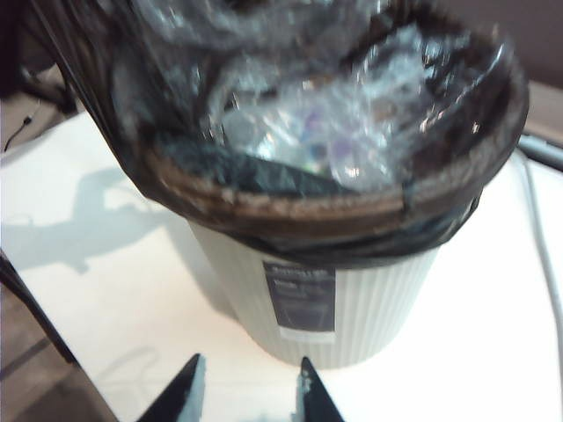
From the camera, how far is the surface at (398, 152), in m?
0.218 m
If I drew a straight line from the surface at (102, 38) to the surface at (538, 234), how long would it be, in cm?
47.3 cm
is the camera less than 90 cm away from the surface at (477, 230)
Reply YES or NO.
YES
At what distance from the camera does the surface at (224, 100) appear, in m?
0.284 m
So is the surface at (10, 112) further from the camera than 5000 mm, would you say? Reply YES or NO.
NO
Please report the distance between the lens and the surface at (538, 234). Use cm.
45.8 cm
